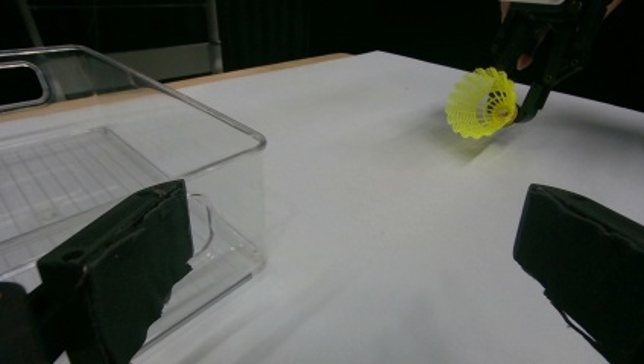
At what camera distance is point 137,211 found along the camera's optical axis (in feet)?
0.233

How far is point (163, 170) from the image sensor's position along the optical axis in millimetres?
255

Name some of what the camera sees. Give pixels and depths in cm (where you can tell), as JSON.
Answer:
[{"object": "yellow plastic shuttlecock", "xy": [482, 103], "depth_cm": 30.6}, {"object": "clear plastic tray", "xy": [137, 160]}]

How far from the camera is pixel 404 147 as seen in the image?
32.6 centimetres

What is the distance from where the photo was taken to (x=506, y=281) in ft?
0.628

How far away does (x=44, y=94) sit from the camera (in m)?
0.294

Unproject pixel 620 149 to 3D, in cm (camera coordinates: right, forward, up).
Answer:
(33.3, 36.2, 3.6)

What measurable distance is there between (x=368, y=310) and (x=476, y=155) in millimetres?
222

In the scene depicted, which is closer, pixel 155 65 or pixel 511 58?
pixel 511 58

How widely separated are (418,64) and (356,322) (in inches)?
22.87

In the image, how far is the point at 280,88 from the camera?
46.0 cm

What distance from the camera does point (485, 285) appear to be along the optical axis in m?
0.187

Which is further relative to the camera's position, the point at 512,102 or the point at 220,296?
the point at 512,102

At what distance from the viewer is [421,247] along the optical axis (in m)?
0.209

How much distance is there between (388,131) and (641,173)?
0.246m

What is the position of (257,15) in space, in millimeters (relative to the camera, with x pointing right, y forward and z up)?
(-286, 1483, 752)

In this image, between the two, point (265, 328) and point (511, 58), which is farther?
point (511, 58)

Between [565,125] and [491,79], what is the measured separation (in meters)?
0.199
